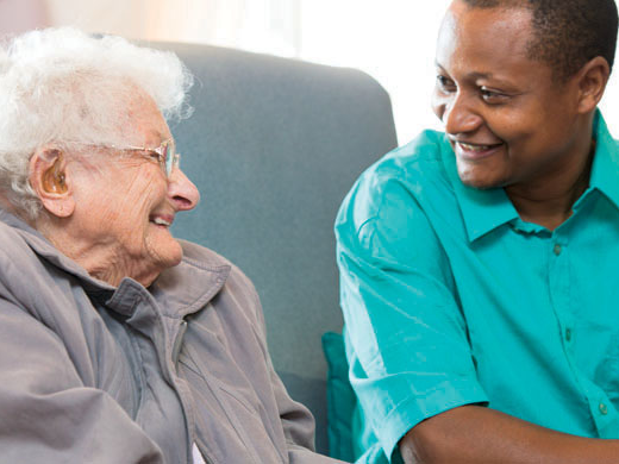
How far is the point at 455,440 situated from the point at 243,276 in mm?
413

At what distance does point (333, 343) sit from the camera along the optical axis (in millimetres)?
1807

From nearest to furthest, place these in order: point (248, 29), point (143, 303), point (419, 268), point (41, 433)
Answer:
1. point (41, 433)
2. point (143, 303)
3. point (419, 268)
4. point (248, 29)

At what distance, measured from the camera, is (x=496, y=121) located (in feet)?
4.78

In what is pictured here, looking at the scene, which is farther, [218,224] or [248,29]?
[248,29]

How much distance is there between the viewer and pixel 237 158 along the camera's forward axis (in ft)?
5.95

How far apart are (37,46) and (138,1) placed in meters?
1.27

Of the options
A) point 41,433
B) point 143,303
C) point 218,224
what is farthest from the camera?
point 218,224

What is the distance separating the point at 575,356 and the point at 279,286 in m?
0.57

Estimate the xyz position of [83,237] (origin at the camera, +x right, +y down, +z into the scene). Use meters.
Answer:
(-0.29, 0.01, 1.24)

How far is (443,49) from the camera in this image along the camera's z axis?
4.88ft

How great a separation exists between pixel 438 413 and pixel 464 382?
0.06 meters

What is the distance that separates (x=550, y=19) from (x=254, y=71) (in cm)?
64

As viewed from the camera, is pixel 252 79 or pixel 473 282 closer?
pixel 473 282

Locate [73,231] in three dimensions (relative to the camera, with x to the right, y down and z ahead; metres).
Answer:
(-0.30, 0.00, 1.24)

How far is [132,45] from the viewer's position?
1.37 meters

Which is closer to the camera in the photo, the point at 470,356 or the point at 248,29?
the point at 470,356

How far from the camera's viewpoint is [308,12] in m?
2.76

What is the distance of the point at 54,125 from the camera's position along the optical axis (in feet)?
4.01

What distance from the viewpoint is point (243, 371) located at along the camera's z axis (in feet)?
4.34

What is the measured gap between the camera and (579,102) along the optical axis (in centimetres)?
153

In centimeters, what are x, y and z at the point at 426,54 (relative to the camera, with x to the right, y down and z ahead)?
(34, -52, 280)

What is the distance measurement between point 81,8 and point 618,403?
1624mm
